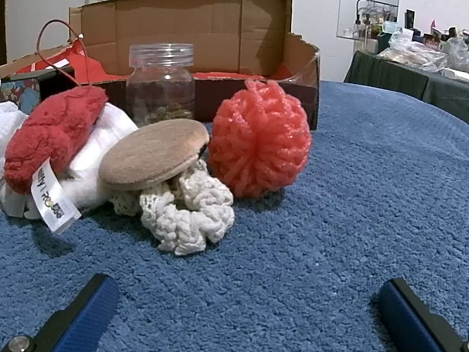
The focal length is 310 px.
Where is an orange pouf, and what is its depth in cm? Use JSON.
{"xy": [261, 135], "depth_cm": 13.5}
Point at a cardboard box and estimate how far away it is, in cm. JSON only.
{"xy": [238, 33], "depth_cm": 44.7}
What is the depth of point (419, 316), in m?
0.078
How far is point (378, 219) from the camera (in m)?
0.151
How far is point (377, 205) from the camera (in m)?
0.162
